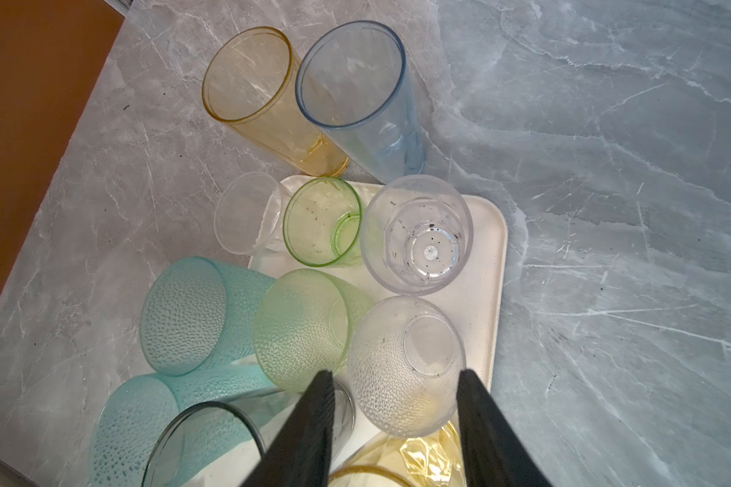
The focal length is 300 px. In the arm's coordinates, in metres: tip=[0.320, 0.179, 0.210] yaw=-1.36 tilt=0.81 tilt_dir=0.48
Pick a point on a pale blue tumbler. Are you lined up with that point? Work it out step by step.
Pale blue tumbler: at (349, 54)
Spot straight below the gripper: (440, 350)
Error right in the image ≈ -0.057 m
Error up in the image ≈ 0.200 m
Image right, in the arm's axes = (cos(yaw), sin(yaw)) = (cos(-1.36), sin(-1.36)) = (0.209, -0.978)
Image up, in the arm's axes = (-sin(yaw), cos(yaw)) = (0.978, 0.209)
Move = error right × image right + error up × image up = -0.057 × (0.209, -0.978) + 0.200 × (0.978, 0.209) = (0.184, 0.098) m
Goal = tip + move = (0.320, 0.179) + (0.184, 0.098) = (0.504, 0.277) m
Length of the move = √(0.184² + 0.098²) = 0.208 m
Lined up (within 0.02 m)? 0.208 ≥ 0.02, so no
